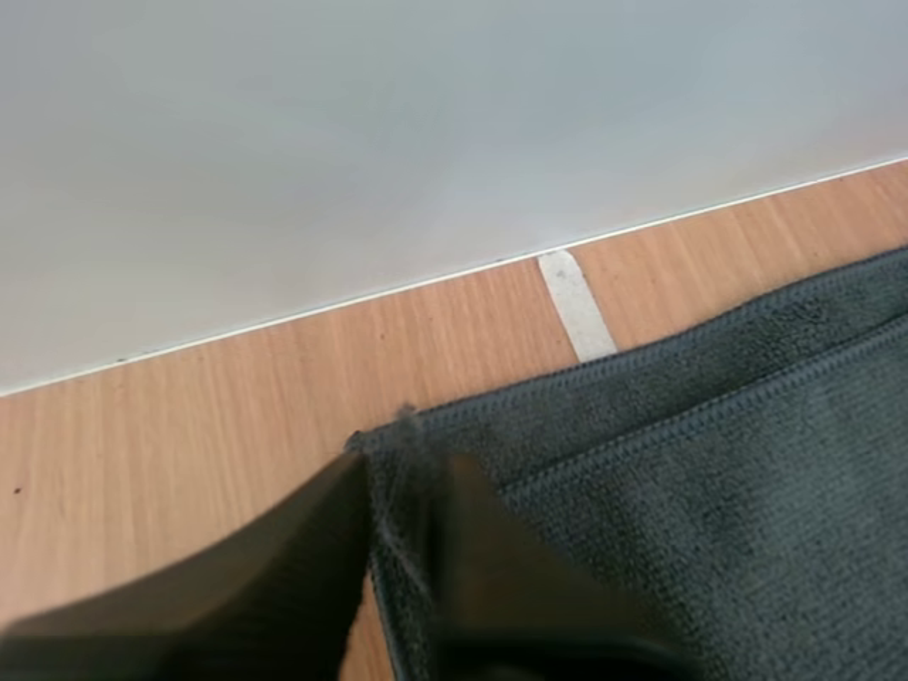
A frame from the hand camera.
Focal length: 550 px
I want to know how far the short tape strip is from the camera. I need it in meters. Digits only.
0.159
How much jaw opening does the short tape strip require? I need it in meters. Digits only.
0.011
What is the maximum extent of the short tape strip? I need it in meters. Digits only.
0.034
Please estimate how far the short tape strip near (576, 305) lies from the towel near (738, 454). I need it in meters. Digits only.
0.057
